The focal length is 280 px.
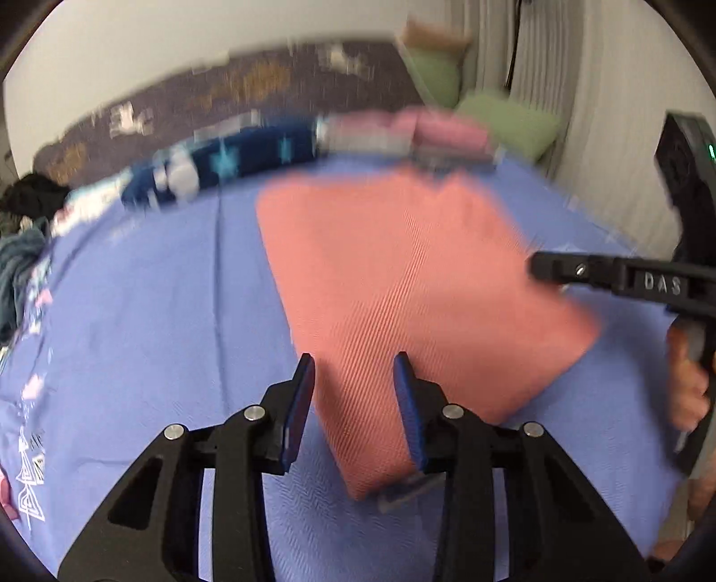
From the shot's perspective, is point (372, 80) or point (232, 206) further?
point (372, 80)

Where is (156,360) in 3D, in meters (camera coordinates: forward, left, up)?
(0.151, 0.138, -0.047)

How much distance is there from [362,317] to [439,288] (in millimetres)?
50

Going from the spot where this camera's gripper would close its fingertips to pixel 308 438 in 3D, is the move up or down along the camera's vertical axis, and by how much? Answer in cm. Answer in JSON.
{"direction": "down", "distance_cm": 3.8}

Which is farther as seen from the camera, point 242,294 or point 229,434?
point 242,294

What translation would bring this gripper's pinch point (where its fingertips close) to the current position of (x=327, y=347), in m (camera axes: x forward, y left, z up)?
(0.005, 0.014, 0.007)

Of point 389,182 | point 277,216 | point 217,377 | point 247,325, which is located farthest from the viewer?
point 389,182

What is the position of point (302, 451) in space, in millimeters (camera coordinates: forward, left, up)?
(117, 26, -78)

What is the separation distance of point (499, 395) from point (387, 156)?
34.4 cm

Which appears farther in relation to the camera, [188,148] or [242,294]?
[188,148]

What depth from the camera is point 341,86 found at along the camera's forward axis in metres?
0.90

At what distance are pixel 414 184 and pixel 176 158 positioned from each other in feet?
1.18

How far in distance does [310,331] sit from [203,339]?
0.08 m

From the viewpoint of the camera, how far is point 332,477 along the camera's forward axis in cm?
10.8

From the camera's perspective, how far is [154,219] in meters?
0.31

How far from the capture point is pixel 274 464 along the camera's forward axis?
61 millimetres

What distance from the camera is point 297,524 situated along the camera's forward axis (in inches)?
3.52

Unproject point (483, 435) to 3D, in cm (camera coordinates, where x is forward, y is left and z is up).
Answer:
(6.4, -3.6, -4.0)

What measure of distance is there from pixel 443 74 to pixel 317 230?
1451 mm

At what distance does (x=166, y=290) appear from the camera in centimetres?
19.8

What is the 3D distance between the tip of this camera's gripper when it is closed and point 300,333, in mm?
37

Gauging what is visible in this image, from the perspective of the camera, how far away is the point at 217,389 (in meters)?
0.14

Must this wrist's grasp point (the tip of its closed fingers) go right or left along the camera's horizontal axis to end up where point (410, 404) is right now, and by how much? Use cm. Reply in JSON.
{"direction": "right", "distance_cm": 1.8}

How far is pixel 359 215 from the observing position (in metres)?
0.22

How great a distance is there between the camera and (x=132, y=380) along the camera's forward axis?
0.451 ft

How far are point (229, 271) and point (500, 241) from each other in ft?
0.72

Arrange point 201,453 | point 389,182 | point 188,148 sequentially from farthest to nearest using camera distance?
point 188,148 > point 389,182 > point 201,453
